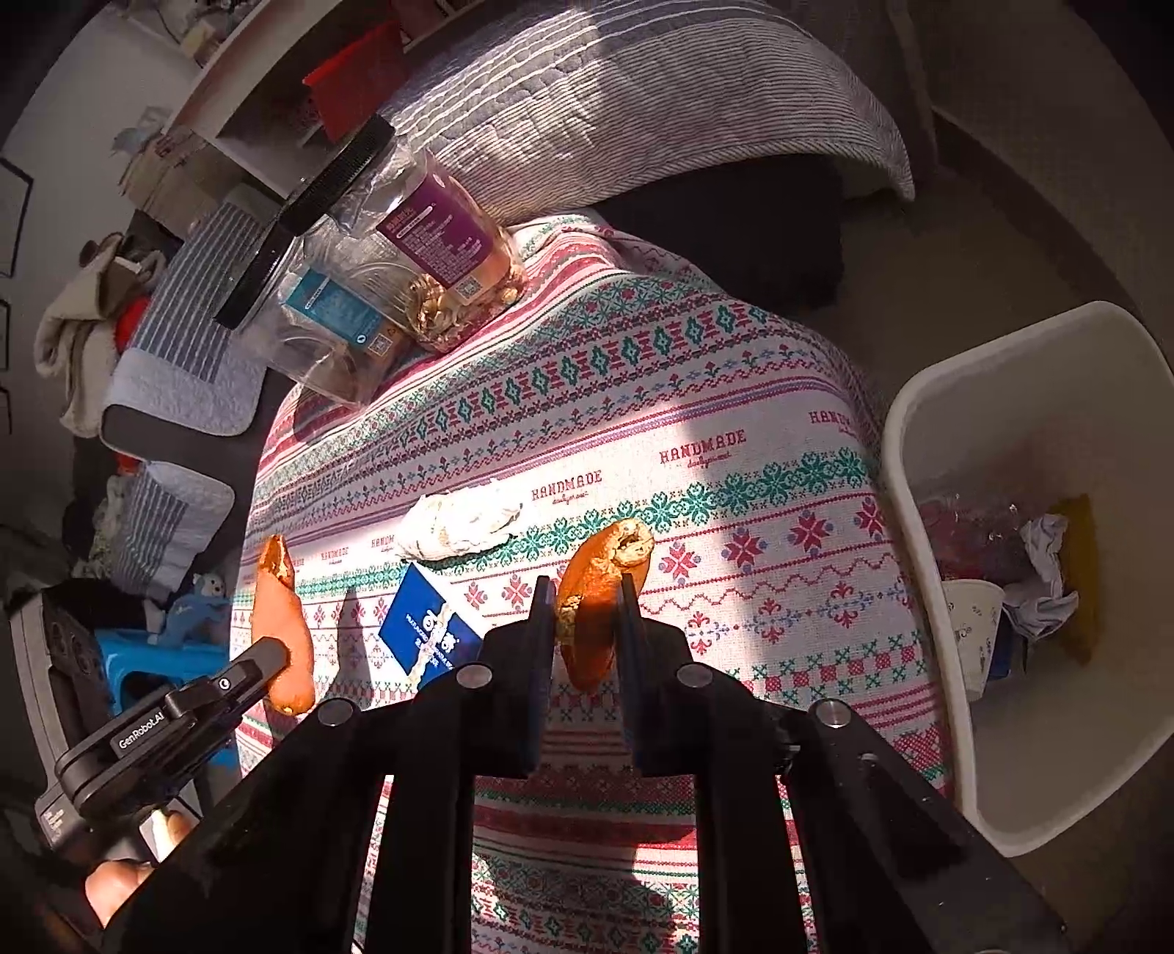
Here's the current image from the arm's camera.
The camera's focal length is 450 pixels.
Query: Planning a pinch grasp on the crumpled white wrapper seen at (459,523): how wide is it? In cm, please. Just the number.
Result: 3.4
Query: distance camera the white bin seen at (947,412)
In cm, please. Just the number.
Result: 16.2
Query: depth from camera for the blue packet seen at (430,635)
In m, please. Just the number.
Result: 0.221
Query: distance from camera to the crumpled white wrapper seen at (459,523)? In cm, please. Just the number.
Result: 22.5
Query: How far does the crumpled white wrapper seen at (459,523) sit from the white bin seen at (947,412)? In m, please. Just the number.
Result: 0.250
